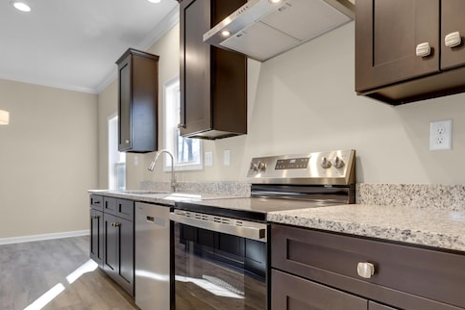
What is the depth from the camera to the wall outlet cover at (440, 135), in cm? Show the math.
Edges: (440, 120), (440, 150)
True span parallel to the image plane: about 11.9 cm
Span in the image = 150 - 120 = 30 px
Focal length: about 300 px
Depth = focal length * true span / span in the image = 300 * 11.9 / 30 = 119.0 cm
